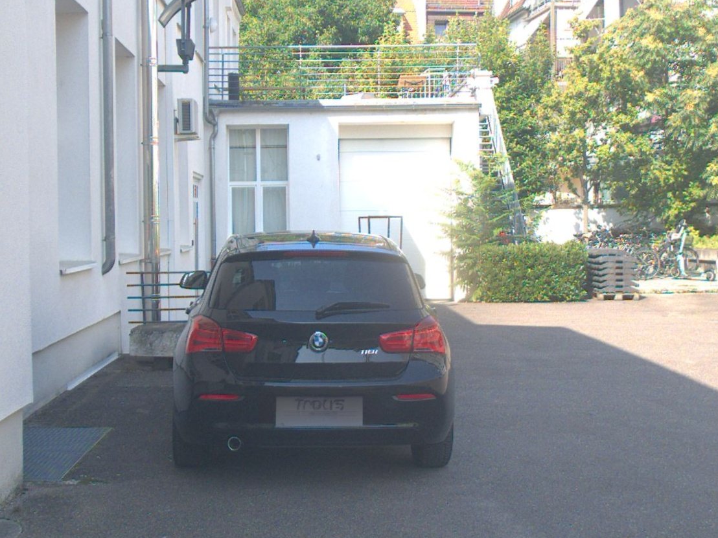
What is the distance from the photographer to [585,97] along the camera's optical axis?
2854 centimetres

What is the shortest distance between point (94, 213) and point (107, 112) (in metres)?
1.19

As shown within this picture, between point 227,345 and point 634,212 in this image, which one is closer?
point 227,345

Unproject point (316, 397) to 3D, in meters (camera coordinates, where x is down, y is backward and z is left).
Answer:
(0.69, -5.94, 0.24)

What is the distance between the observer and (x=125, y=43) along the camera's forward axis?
39.8 ft

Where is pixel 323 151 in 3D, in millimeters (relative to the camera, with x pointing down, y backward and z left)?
(-2355, -21909, 763)

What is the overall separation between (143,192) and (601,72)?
61.2ft

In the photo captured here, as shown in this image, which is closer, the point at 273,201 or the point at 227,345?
the point at 227,345

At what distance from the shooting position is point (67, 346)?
9.26 metres

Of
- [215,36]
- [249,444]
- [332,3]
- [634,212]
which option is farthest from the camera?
[332,3]

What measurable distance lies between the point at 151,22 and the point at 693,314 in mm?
9970

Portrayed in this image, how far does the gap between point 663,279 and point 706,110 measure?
8.19m

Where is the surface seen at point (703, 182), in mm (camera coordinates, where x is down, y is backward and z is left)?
(-2317, -29649, -9644)

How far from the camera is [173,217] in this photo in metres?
15.9

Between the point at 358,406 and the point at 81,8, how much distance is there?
5.76m

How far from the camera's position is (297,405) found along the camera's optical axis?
5990 mm

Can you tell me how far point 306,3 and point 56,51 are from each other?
44.7 m

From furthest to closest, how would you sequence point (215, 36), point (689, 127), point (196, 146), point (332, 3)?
point (332, 3) > point (689, 127) > point (215, 36) > point (196, 146)

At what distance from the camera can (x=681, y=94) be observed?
28.8m

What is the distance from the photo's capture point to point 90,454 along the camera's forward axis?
6.96m

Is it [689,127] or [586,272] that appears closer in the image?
[586,272]

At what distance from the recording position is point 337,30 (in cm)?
5302

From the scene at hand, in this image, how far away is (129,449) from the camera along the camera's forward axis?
7.14 meters
